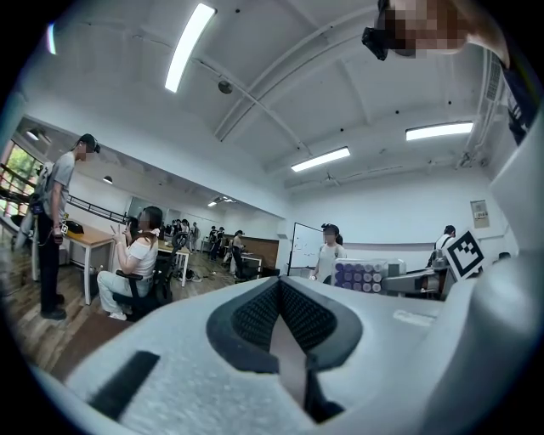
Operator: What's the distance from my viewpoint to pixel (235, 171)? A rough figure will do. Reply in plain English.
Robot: Approximately 3.0 meters.
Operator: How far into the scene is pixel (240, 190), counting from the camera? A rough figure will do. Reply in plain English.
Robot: Pixel (240, 190) sits about 3.1 meters away.
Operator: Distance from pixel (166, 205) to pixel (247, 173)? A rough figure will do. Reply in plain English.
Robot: 3.8 meters
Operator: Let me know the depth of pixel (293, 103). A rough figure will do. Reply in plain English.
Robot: 1.8 meters or so.
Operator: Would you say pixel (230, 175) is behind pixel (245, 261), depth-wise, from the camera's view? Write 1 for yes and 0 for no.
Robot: 0
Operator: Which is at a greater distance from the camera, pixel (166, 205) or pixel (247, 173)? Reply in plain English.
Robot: My answer is pixel (166, 205).
